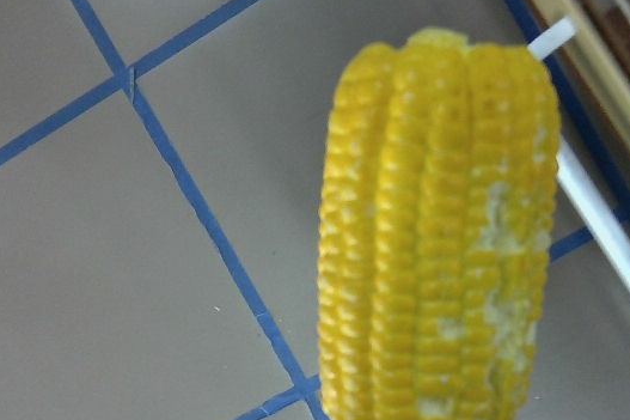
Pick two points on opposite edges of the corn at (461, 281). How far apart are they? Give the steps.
True span ~ 4.4 cm
Edges: (320, 267), (542, 290)
Span in the image = sqrt((542 - 320)**2 + (290 - 267)**2) = 223 px
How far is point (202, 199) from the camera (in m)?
0.373
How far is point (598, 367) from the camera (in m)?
0.365
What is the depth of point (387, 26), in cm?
35.5
